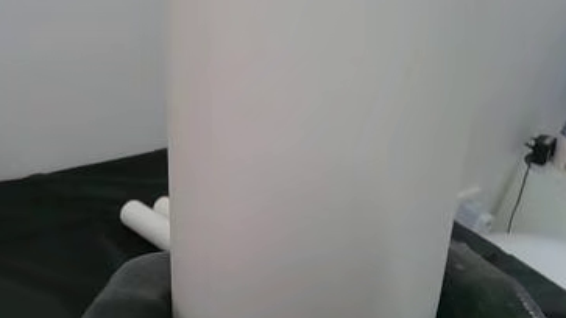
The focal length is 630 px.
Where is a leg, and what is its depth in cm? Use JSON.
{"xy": [300, 211], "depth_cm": 6.2}
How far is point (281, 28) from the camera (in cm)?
5.9
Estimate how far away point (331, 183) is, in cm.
6.1
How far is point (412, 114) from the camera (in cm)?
6.1
